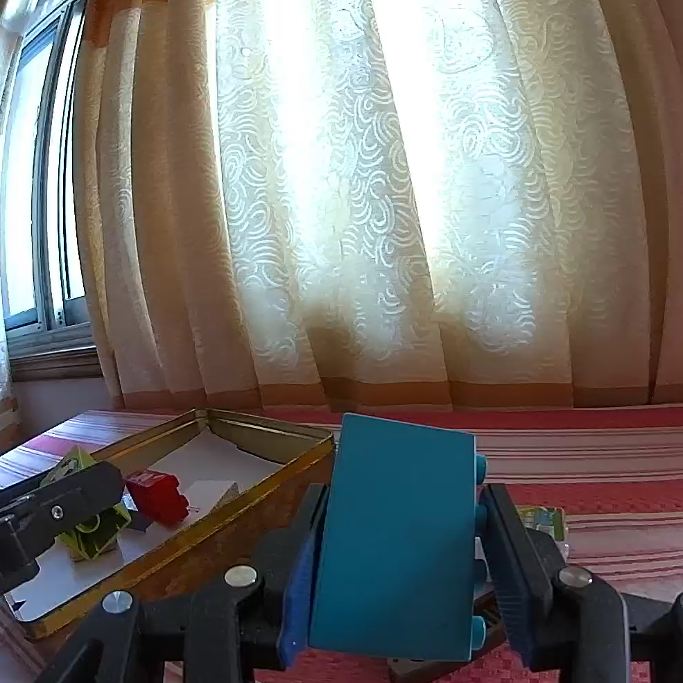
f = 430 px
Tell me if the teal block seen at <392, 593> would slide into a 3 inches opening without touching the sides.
yes
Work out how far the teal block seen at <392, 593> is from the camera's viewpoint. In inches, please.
3.6
